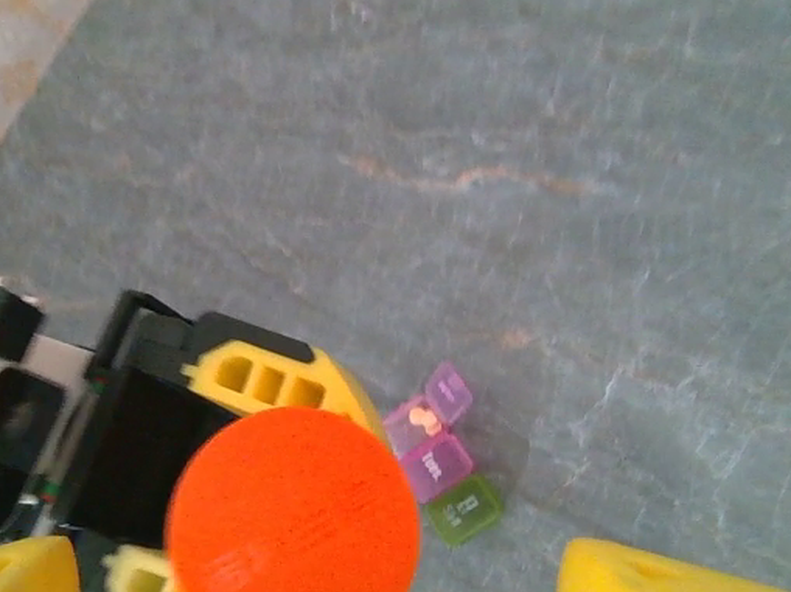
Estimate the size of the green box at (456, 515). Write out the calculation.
Real size ≈ 4.1 cm
Edge pixels: (435, 530), (495, 490)
Apparent size = √((495 − 435)² + (530 − 490)²) = 72 px
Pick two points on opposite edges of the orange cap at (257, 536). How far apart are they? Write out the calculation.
Real size ≈ 5.0 cm
Edge pixels: (167, 536), (418, 536)
Apparent size = 418 − 167 = 251 px
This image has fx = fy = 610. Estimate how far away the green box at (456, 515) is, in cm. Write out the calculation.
Distance from the camera = focal length × real size ÷ apparent size = 610 × 4.1 ÷ 72 = 34.7 cm
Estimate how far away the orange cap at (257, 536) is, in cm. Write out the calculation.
Distance from the camera = focal length × real size ÷ apparent size = 610 × 5.0 ÷ 251 = 12.2 cm
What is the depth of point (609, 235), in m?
0.36
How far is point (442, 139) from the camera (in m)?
0.42
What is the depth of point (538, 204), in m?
0.38
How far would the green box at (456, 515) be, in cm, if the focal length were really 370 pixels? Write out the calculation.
Distance from the camera = focal length × real size ÷ apparent size = 370 × 4.1 ÷ 72 = 21.1 cm
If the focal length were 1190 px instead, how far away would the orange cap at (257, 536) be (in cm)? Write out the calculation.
Distance from the camera = focal length × real size ÷ apparent size = 1190 × 5.0 ÷ 251 = 23.7 cm
